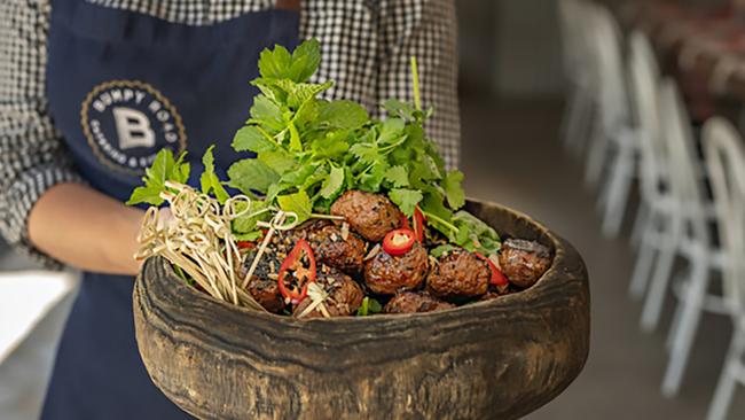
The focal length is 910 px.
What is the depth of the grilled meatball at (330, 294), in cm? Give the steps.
Opposite edges: (293, 306), (360, 306)
Actual size ≈ 4.3 cm
Size in the image = 360 − 293 = 67 px
Distance = focal length × actual size / size in the image = 910 × 4.3 / 67 = 58.4 cm
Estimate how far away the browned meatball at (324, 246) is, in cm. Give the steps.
Opposite edges: (276, 235), (363, 261)
Actual size ≈ 6.2 cm
Size in the image = √((363 − 276)² + (261 − 235)²) = 91 px
Distance = focal length × actual size / size in the image = 910 × 6.2 / 91 = 62.0 cm
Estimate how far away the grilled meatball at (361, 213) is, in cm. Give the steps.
Opposite edges: (342, 194), (392, 230)
Actual size ≈ 4.2 cm
Size in the image = √((392 − 342)² + (230 − 194)²) = 62 px
Distance = focal length × actual size / size in the image = 910 × 4.2 / 62 = 61.6 cm
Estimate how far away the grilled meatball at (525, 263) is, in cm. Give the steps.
Opposite edges: (499, 262), (551, 262)
Actual size ≈ 3.7 cm
Size in the image = 551 − 499 = 52 px
Distance = focal length × actual size / size in the image = 910 × 3.7 / 52 = 64.8 cm
